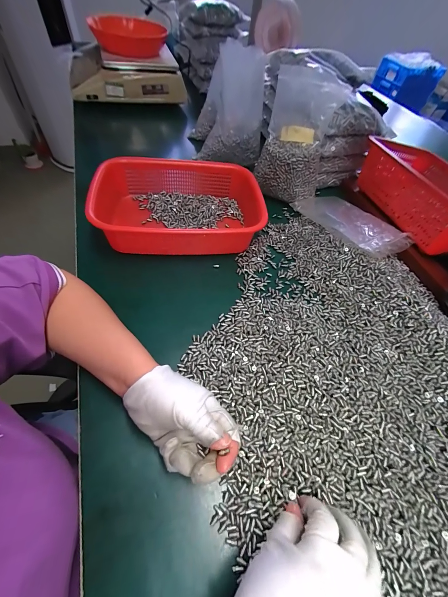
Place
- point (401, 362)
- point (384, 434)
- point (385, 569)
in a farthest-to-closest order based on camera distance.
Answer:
1. point (401, 362)
2. point (384, 434)
3. point (385, 569)

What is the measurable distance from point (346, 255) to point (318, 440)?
30.9 cm

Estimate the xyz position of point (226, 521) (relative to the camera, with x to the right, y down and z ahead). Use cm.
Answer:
(0.2, 21.9, 24.8)

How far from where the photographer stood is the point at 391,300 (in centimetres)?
39.2

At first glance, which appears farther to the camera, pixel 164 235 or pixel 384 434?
pixel 164 235

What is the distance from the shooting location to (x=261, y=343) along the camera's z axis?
36.0cm

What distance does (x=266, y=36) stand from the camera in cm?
105.0

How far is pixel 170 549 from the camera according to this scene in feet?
0.762

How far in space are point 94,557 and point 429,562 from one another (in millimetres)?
312

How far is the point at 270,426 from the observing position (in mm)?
293

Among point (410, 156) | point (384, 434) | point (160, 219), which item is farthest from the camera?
point (410, 156)

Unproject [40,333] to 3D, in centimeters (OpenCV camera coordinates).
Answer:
(-19.3, 3.7, 26.8)

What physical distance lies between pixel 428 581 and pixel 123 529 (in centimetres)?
28.6

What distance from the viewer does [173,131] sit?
81.4 centimetres

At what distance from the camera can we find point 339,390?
0.325m

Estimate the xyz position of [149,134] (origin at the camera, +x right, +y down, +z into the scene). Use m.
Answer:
(-0.238, -0.525, 0.814)

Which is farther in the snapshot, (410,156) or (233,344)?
(410,156)

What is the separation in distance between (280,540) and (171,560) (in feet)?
0.333

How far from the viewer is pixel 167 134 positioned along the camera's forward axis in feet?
2.712

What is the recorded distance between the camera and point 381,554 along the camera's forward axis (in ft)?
0.800

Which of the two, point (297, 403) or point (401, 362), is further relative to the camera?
point (401, 362)

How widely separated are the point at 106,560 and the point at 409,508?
0.300 metres

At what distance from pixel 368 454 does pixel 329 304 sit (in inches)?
8.31
